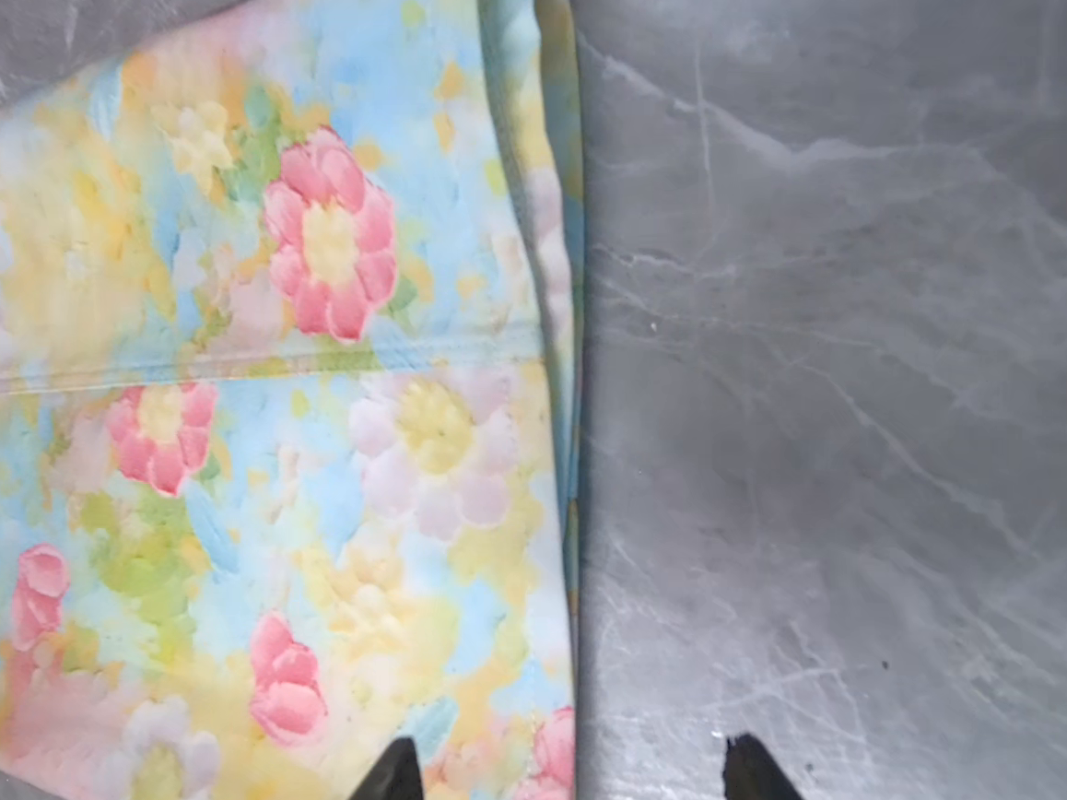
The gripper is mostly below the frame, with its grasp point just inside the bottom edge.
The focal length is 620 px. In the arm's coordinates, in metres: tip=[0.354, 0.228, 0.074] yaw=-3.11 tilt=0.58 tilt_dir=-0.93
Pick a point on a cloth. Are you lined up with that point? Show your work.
Cloth: at (160, 349)
Where the gripper would land: (657, 633)
Offset right in the image ≈ -0.155 m
Offset up in the image ≈ 0.070 m
Image right, in the arm's axes = (cos(yaw), sin(yaw)) = (cos(-3.11), sin(-3.11)) = (-1.000, -0.032)
Image up, in the arm's axes = (-sin(yaw), cos(yaw)) = (0.032, -1.000)
Move = offset right * image right + offset up * image up = -0.155 * (-1.000, -0.032) + 0.070 * (0.032, -1.000) = (0.157, -0.065) m
Target = tip + move = (0.354, 0.228) + (0.157, -0.065) = (0.511, 0.163) m
Length of the move = sqrt(0.157^2 + (-0.065)^2) = 0.170 m
Lined up (within 0.02 m)? 0.170 >= 0.02, so no
